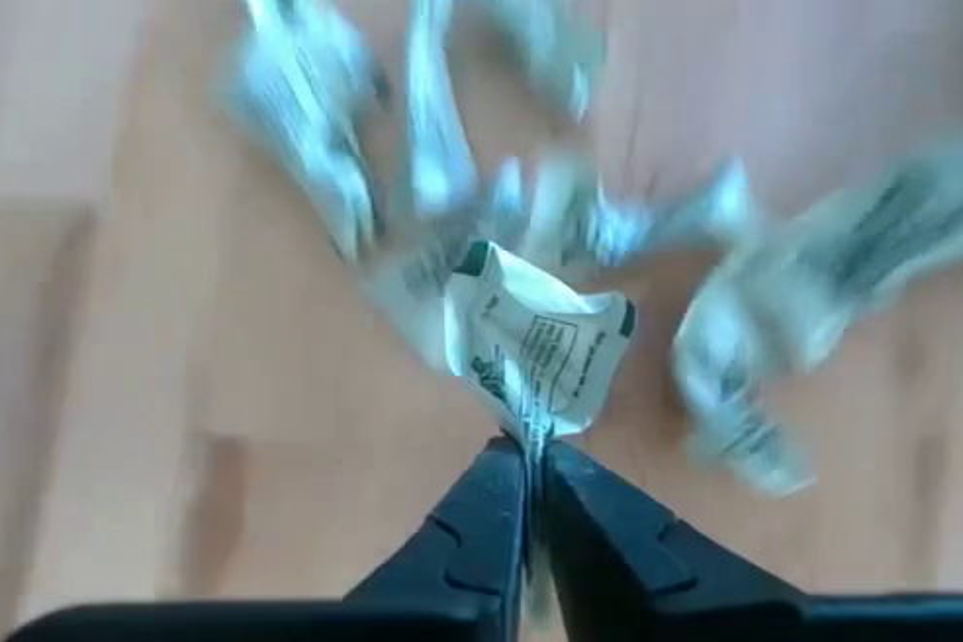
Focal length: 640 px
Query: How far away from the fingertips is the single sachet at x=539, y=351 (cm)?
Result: 1.9 centimeters
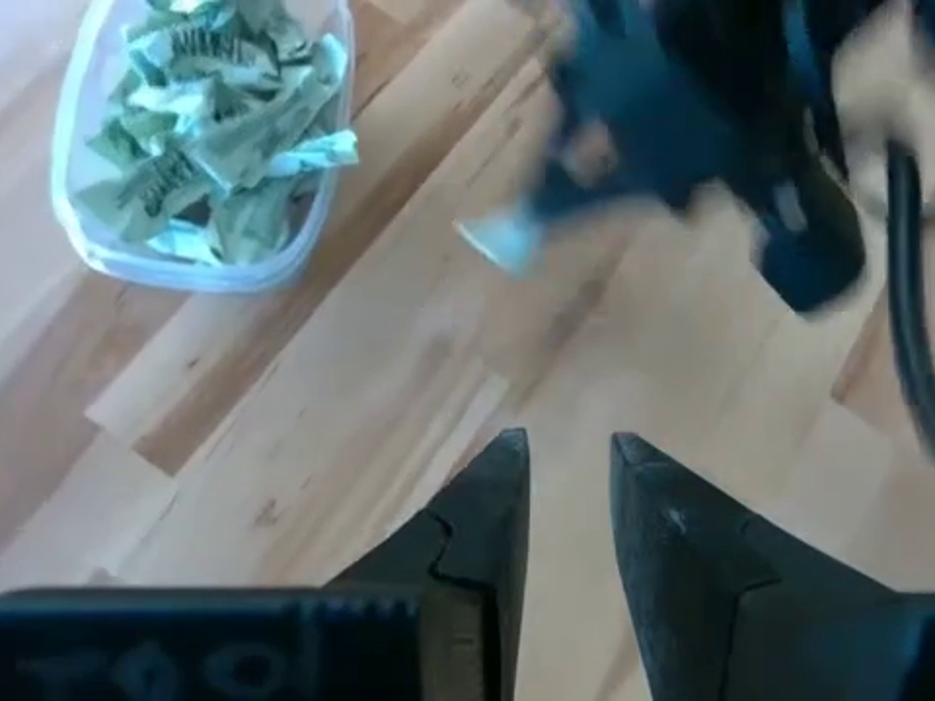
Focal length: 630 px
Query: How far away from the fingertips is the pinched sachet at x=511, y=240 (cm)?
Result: 20.0 centimeters
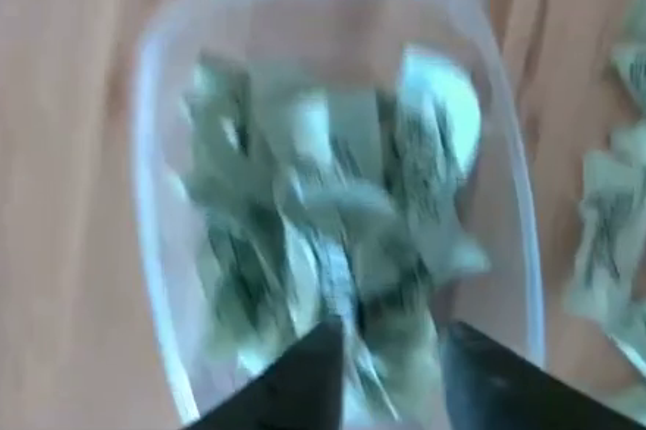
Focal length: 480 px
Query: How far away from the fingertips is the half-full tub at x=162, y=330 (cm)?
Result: 9.7 centimeters
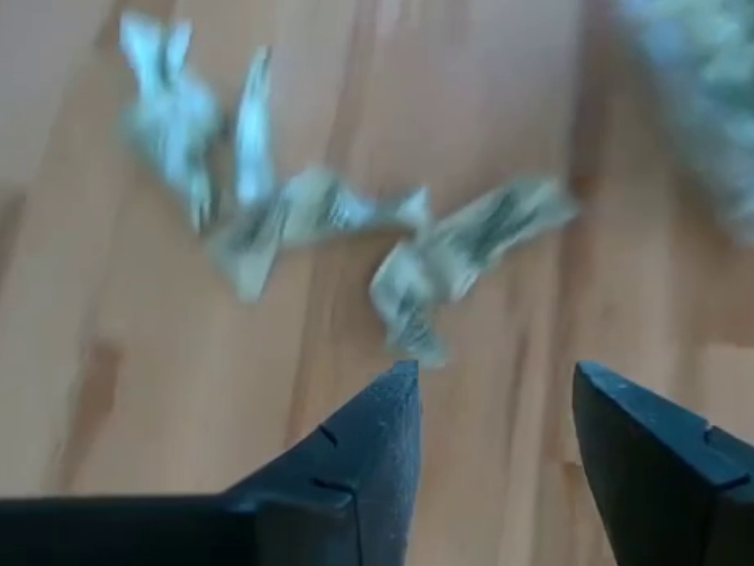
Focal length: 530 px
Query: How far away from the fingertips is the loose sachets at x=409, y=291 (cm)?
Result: 9.4 centimeters
